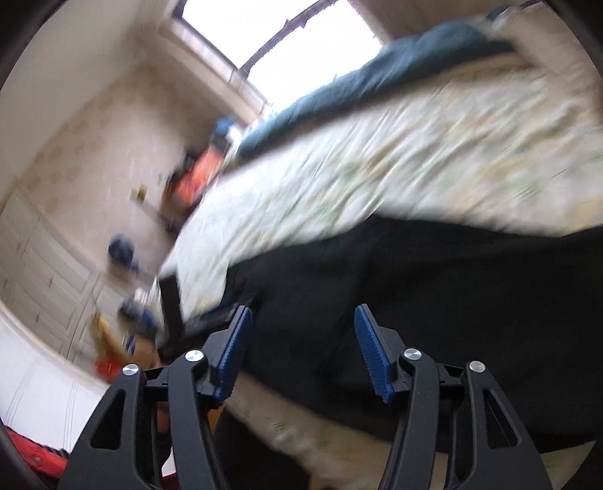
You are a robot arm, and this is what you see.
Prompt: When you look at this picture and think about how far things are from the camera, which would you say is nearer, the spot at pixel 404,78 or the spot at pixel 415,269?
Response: the spot at pixel 415,269

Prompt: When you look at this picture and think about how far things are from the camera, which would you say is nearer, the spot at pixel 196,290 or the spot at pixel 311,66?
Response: the spot at pixel 196,290

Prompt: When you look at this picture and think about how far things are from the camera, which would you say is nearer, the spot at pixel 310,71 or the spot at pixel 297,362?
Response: the spot at pixel 297,362

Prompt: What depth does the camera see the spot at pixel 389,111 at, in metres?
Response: 0.496 m

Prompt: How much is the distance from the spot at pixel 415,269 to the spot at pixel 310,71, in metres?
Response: 1.851 m

